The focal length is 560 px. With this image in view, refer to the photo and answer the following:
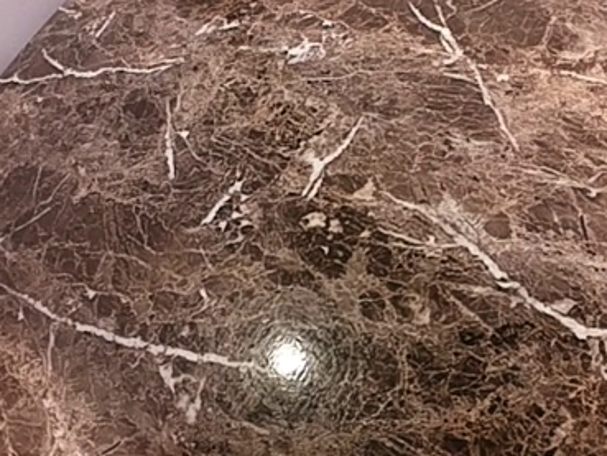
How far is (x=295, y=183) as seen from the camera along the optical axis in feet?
1.202

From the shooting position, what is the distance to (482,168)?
327 mm

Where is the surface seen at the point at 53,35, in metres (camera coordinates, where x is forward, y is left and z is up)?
(0.600, 0.298, 0.227)

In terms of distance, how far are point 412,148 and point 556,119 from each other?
0.095 metres

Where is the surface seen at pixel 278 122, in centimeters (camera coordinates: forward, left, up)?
(39.9, 1.8, 7.5)

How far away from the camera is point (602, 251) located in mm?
277

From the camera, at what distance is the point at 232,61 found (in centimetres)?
45.2

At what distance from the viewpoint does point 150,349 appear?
0.339 meters

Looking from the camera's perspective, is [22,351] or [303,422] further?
[22,351]

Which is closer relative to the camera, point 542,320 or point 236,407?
point 542,320

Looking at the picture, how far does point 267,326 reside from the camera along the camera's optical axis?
1.054ft

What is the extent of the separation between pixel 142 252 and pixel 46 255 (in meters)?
0.097

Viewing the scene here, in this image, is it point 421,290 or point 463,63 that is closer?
point 421,290

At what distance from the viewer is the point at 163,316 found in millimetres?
348

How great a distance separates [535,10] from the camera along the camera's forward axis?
1.248 feet

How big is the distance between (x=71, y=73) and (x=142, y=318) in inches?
12.45

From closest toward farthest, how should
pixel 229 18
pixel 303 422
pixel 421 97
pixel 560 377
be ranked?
pixel 560 377 < pixel 303 422 < pixel 421 97 < pixel 229 18

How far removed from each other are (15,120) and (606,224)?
544 mm

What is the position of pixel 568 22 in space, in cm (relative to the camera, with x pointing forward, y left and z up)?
(36.5, -19.1, 15.4)

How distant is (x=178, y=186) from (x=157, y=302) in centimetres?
8.9

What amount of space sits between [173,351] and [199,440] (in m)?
0.059

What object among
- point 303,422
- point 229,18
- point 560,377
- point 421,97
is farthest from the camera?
point 229,18

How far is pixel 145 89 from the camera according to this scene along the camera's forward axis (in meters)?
0.474
